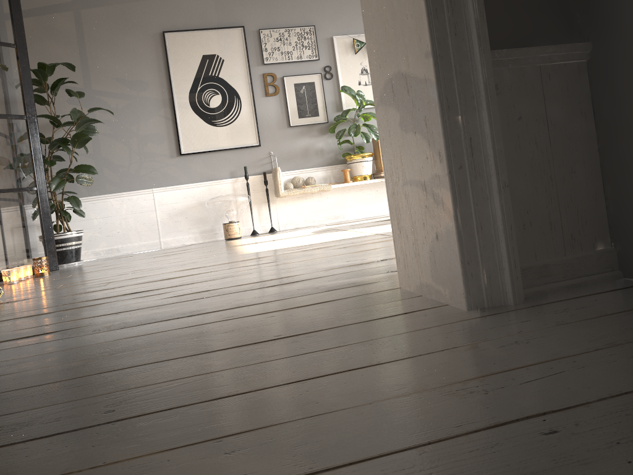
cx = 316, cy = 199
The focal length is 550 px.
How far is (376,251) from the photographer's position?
2675mm

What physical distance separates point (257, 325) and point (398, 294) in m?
0.41

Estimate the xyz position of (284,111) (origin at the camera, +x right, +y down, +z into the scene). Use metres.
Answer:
(-0.34, -0.92, 5.67)

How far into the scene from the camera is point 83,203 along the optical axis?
17.1 ft

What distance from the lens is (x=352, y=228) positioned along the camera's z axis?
4.46m

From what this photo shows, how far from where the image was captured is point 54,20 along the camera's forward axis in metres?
5.21

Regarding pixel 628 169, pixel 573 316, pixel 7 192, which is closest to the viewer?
pixel 573 316

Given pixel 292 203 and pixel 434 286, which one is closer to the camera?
pixel 434 286

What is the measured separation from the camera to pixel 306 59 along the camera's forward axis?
18.8 feet

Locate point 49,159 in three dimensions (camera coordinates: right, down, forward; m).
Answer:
(-2.39, -0.36, 4.89)

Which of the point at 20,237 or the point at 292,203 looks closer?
the point at 20,237

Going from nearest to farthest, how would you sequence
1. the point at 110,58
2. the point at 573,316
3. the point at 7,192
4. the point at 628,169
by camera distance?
the point at 573,316 → the point at 628,169 → the point at 7,192 → the point at 110,58

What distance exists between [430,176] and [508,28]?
410 mm

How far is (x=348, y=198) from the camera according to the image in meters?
5.81

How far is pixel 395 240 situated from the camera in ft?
5.38

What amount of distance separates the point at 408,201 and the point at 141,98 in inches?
175

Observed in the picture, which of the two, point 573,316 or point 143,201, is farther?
point 143,201

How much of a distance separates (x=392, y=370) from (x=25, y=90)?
4211 millimetres

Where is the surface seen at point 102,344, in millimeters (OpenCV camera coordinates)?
(-563, 380, 1438)

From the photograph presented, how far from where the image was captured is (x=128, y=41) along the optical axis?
5.35 metres

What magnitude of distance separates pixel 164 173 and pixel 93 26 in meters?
1.55

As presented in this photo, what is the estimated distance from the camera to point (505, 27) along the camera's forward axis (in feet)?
4.40

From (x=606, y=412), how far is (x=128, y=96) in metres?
5.31
